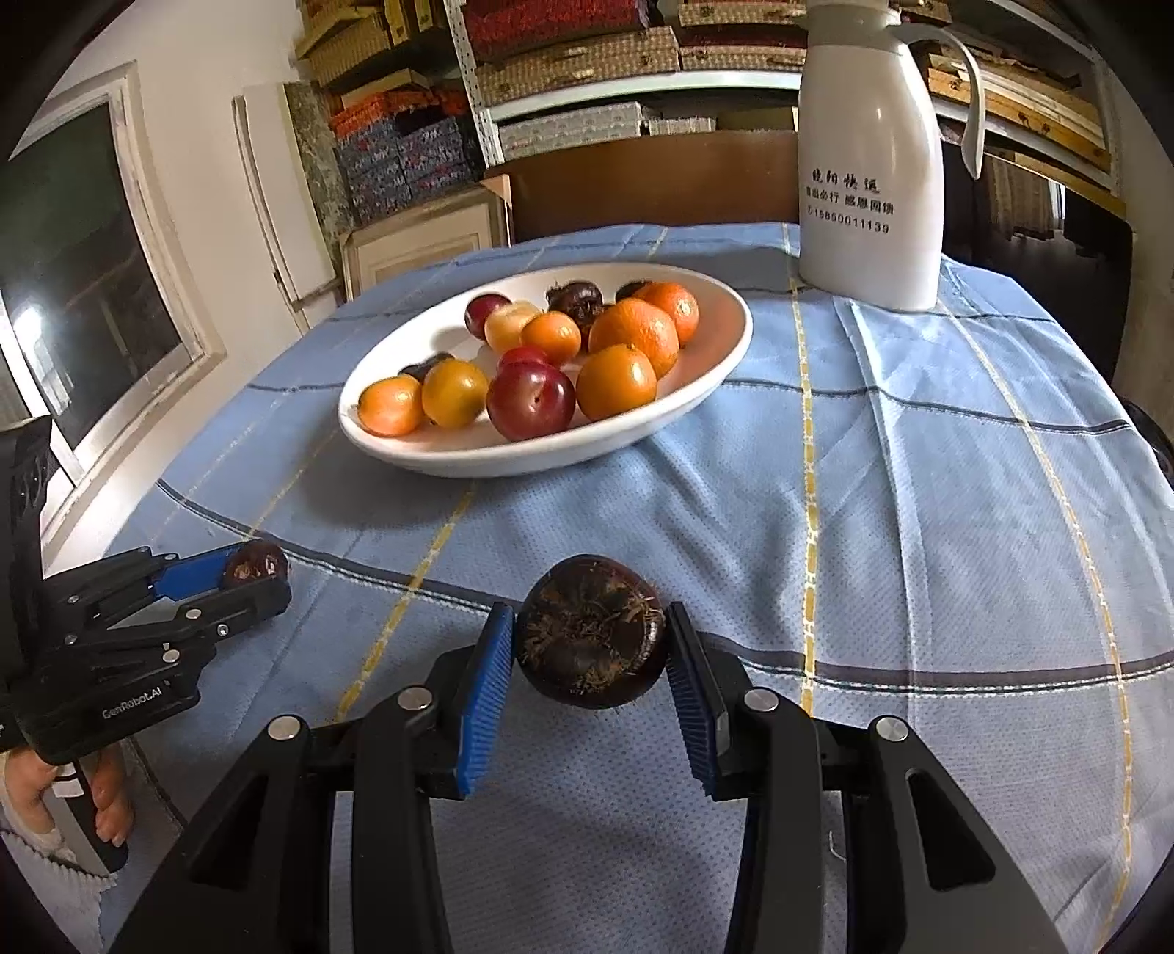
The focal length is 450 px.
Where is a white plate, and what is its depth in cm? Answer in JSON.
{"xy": [470, 452], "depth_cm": 17.2}
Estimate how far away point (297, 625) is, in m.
0.175
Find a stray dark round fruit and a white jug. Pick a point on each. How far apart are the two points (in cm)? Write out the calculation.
Stray dark round fruit: pixel (588, 634), depth ≈ 10.8 cm
White jug: pixel (899, 177), depth ≈ 21.5 cm
Difference across the image ≈ 36.5 cm
Depth difference = 21.5 - 10.8 = 10.7 cm
Distance = √(difference across the image² + depth difference²) = √(36.5² + 10.7²) = 38.0 cm
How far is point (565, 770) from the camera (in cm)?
11.9
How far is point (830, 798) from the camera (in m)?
0.087
